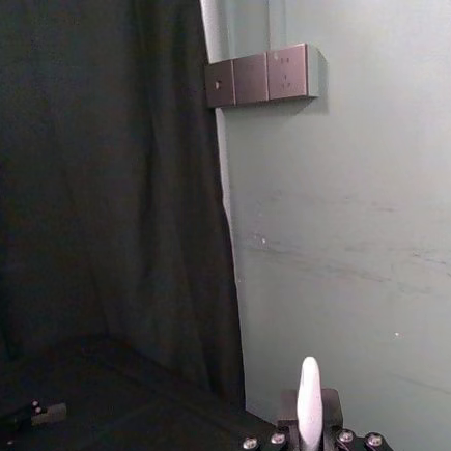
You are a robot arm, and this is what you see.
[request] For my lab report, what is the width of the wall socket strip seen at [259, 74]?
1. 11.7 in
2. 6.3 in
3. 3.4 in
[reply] 3
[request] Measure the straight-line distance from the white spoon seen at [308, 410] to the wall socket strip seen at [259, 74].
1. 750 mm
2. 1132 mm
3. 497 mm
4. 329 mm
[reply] 1
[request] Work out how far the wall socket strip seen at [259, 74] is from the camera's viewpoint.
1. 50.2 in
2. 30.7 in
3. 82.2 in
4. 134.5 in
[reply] 2
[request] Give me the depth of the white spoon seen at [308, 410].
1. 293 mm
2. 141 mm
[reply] 2
